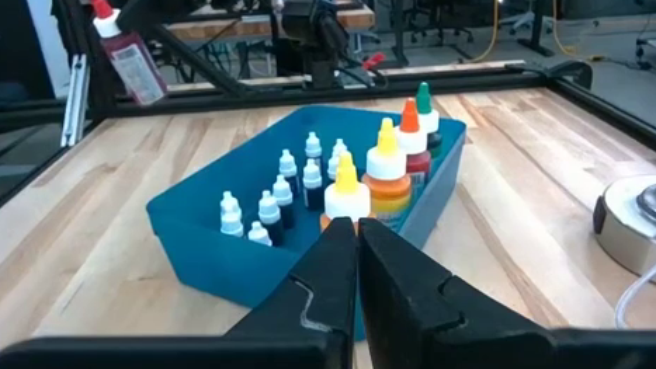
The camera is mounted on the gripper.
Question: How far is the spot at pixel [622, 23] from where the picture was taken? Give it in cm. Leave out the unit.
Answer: 393.0

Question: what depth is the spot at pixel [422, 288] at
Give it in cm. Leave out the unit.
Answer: 7.2

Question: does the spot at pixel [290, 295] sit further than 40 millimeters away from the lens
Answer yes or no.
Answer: yes

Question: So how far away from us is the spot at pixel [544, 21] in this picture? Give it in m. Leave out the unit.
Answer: 3.832

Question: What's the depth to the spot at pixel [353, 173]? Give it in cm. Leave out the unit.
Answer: 26.3

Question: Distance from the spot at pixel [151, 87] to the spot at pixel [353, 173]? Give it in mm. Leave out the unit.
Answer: 279

